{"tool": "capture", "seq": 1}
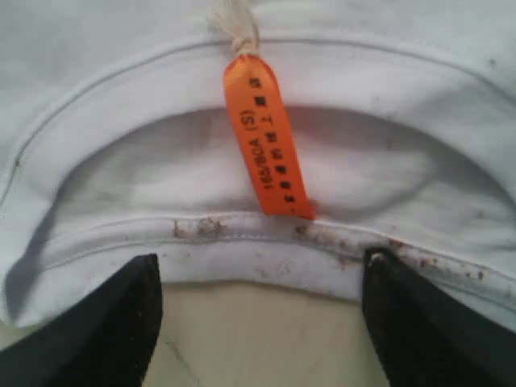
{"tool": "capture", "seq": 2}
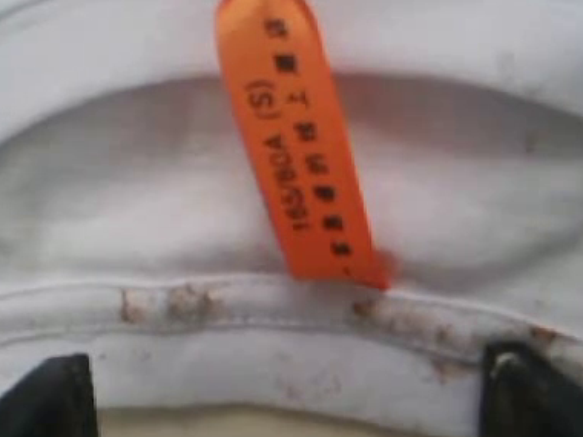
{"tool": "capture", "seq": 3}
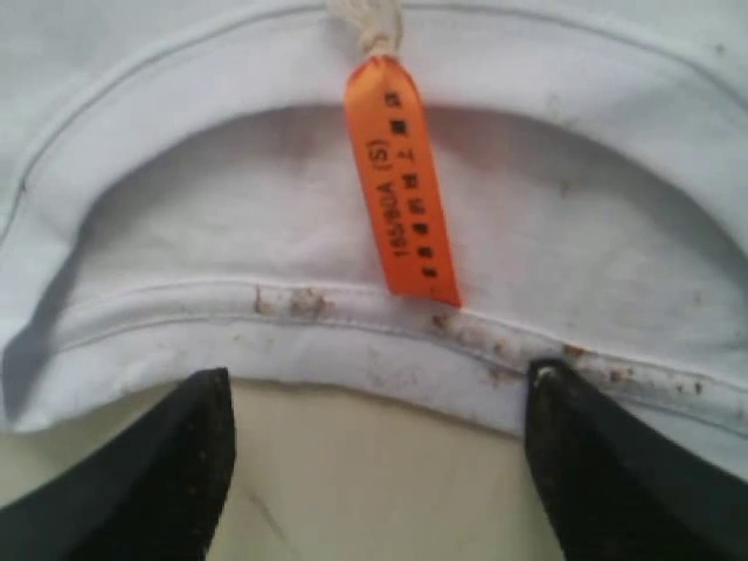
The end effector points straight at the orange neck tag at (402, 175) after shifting 0.2 in to the right and 1.9 in up.
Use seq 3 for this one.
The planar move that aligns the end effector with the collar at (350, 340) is 0.3 in to the left and 0.4 in up.
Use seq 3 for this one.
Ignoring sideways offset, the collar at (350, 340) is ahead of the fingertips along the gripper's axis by 0.4 in.
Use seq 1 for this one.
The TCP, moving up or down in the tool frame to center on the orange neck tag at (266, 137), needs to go 1.8 in up.
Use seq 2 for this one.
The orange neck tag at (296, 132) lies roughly 1.8 in from the fingertips.
